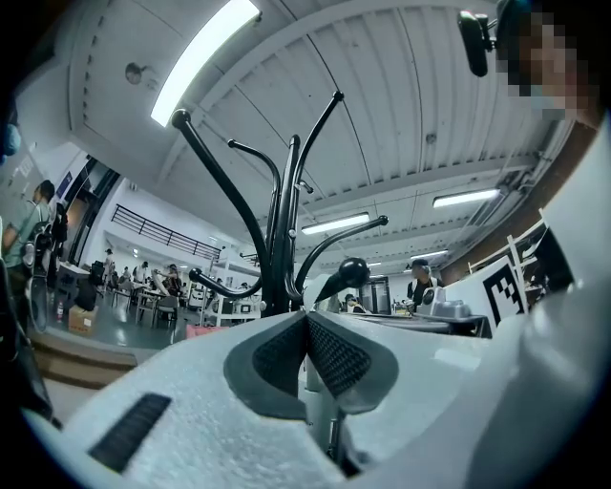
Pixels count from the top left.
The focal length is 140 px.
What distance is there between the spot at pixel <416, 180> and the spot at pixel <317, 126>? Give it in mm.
~2077 mm.
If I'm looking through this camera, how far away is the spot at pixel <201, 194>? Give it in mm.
~2098 mm.
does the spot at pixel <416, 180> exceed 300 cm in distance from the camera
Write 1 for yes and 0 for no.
0
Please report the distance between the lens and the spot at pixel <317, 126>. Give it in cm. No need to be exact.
~23 cm.
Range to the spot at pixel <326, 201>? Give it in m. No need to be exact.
~2.22 m.
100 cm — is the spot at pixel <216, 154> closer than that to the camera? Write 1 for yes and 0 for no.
0
